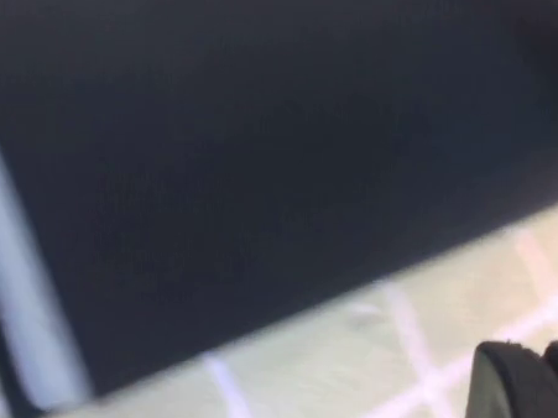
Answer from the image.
Question: In this picture, how far from the camera is pixel (218, 236)?
Answer: The depth is 11.8cm.

Question: I need the actual distance from pixel (296, 375) to pixel (218, 236), not the on-screen one.
Answer: It's about 5.8cm.

Question: Not the pixel distance, the real one: how far is pixel (525, 255) from pixel (217, 328)?
Answer: Best guess: 12.1cm.

Question: I'd like the distance from the camera to pixel (217, 328).
Answer: 11.4cm.

Question: Estimate the camera's range to pixel (51, 43).
Answer: Its depth is about 11.4cm.

Question: Does pixel (141, 302) lie farther from the camera than pixel (296, 375)?
Answer: no

